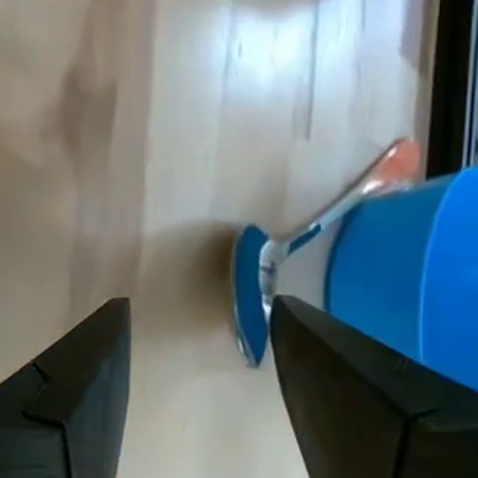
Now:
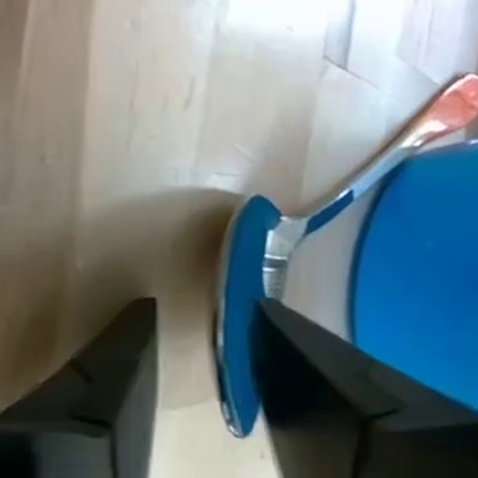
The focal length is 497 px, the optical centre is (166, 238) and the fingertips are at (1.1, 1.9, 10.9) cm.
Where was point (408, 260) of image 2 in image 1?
[365, 272]
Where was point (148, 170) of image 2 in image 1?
[182, 206]
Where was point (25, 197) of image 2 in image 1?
[113, 226]
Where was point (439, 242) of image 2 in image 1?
[384, 258]
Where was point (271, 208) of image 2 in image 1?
[261, 234]
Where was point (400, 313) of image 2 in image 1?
[363, 311]
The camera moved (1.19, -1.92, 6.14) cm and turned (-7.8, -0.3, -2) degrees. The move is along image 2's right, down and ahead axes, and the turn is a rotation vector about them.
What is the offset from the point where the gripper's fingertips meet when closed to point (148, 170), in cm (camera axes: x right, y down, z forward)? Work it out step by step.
Match in image 1: (182, 206)
Lens distortion: small
Corrected for the turn = (182, 206) rotated by (7.8, 0.3, 2) degrees = (187, 138)
Disparity in x = 187 − 148 = 39 px
Pixels from centre = 187 − 166 = 21 px
Depth = (focal length × move right − pixels from centre × move ahead) ÷ disparity = (497 × 1.19 − 21 × 6.14) ÷ 39 = (591.43 − 128.94) ÷ 39 = 462.49 ÷ 39 = 11.9 cm
Right of the camera = (x − centre x) × depth ÷ focal length = (148 − 166) × 11.9 ÷ 497 = -0.4 cm
Down from the camera = (y − centre y) × depth ÷ focal length = (170 − 238) × 11.9 ÷ 497 = -1.6 cm
Offset = (right, down, depth) − fingertips = (-0.4, -1.6, 11.9) − (1.1, 1.9, 10.9) = (-1.5, -3.5, 1.0) cm
Between the fingers? no
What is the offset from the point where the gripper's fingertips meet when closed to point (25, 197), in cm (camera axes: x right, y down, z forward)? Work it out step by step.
Match in image 1: (113, 226)
Lens distortion: small
Corrected for the turn = (113, 226) rotated by (7.8, 0.3, 2) degrees = (117, 156)
Disparity in x = 117 − 25 = 92 px
Pixels from centre = 117 − 166 = -49 px
Depth = (focal length × move right − pixels from centre × move ahead) ÷ disparity = (497 × 1.19 − (-49) × 6.14) ÷ 92 = (591.43 − (-300.86)) ÷ 92 = 892.29 ÷ 92 = 9.7 cm
Right of the camera = (x − centre x) × depth ÷ focal length = (25 − 166) × 9.7 ÷ 497 = -2.8 cm
Down from the camera = (y − centre y) × depth ÷ focal length = (197 − 238) × 9.7 ÷ 497 = -0.8 cm
Offset = (right, down, depth) − fingertips = (-2.8, -0.8, 9.7) − (1.1, 1.9, 10.9) = (-3.9, -2.7, -1.2) cm
Between the fingers? no
